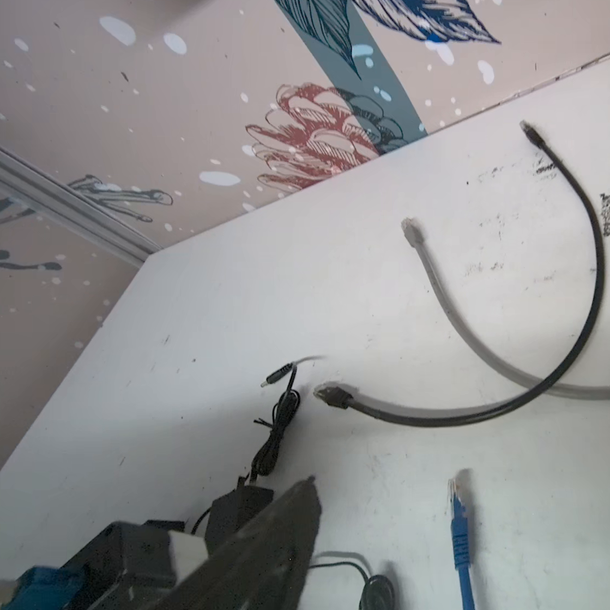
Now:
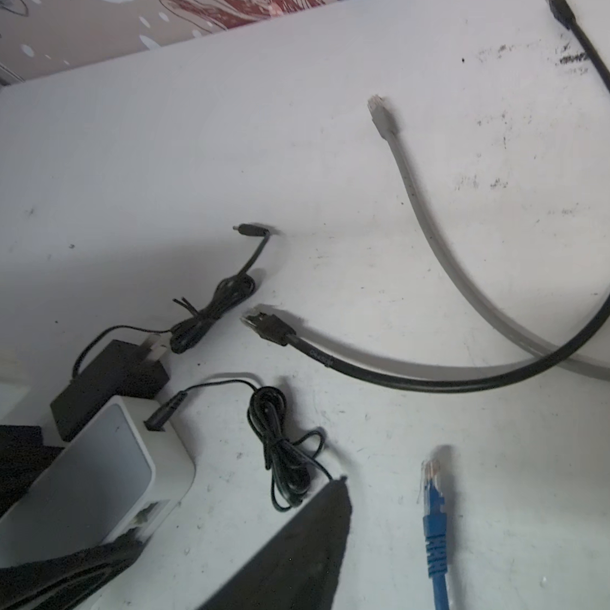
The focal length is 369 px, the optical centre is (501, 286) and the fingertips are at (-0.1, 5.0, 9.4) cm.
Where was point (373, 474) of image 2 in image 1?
[412, 499]
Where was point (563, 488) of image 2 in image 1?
[559, 489]
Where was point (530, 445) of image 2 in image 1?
[530, 459]
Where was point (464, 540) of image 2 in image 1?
[483, 543]
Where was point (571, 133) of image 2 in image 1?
[547, 221]
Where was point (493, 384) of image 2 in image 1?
[497, 412]
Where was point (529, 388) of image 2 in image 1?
[526, 415]
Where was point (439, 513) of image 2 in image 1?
[461, 518]
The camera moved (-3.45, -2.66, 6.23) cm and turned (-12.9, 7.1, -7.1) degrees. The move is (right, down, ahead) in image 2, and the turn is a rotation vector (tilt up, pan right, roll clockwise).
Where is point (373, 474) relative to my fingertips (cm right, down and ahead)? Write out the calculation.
Same point in image 1: (412, 499)
Lens distortion: small
Without the rotation = (412, 499) rotated by (12.9, -7.1, 7.1) degrees = (353, 391)
Parallax in y = 391 - 474 = -83 px
Pixels from centre = 391 - 286 = 105 px
Depth = (focal length * move down - pixels from centre * move ahead) / parallax = (369 * (-2.66) - 105 * 6.23) / (-83) = (-981.54 - 654.15) / (-83) = -1635.69 / (-83) = 19.7 cm
Right of the camera ~ -6.9 cm
Down from the camera ~ 9.5 cm
Offset = (right, down, depth) - fingertips = (-6.9, 9.5, 19.7) - (-0.1, 5.0, 9.4) = (-6.8, 4.5, 10.3) cm
Between the fingers? no
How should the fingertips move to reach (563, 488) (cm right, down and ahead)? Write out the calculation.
Same point in image 1: (559, 489)
Lens distortion: small
Without the rotation = (559, 489) rotated by (12.9, -7.1, 7.1) degrees = (492, 393)
Parallax in y = 393 - 488 = -95 px
Pixels from centre = 393 - 286 = 107 px
Depth = (focal length * move down - pixels from centre * move ahead) / parallax = (369 * (-2.66) - 107 * 6.23) / (-95) = (-981.54 - 666.61) / (-95) = -1648.15 / (-95) = 17.3 cm
Right of the camera ~ 3.0 cm
Down from the camera ~ 8.8 cm
Offset = (right, down, depth) - fingertips = (3.0, 8.8, 17.3) - (-0.1, 5.0, 9.4) = (3.1, 3.8, 7.9) cm
Between the fingers? no
